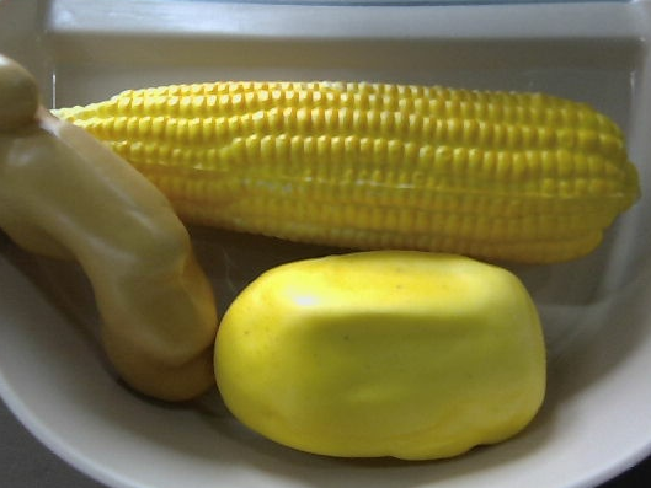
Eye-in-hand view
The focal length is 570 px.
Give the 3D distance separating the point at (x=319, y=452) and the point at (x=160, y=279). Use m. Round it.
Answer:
0.06
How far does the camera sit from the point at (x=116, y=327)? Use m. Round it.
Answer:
0.15
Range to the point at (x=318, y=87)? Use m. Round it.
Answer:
0.16
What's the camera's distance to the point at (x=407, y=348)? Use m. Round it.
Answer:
0.14
